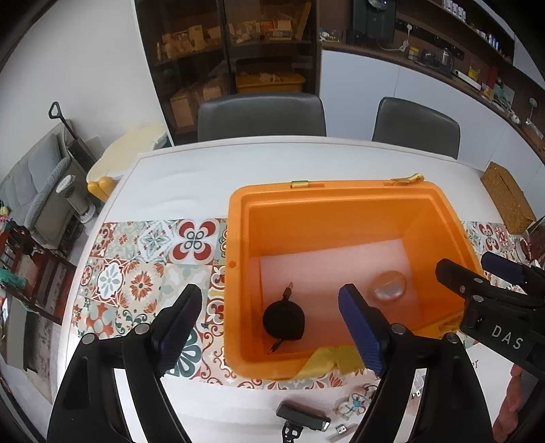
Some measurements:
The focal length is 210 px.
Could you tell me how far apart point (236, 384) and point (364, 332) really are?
24.6 cm.
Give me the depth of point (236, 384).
23.3 cm.
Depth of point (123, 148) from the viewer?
113.0 cm.
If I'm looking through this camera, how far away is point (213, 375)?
24.0 cm.
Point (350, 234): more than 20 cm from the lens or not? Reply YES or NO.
YES.
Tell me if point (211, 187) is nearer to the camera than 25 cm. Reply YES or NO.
NO.
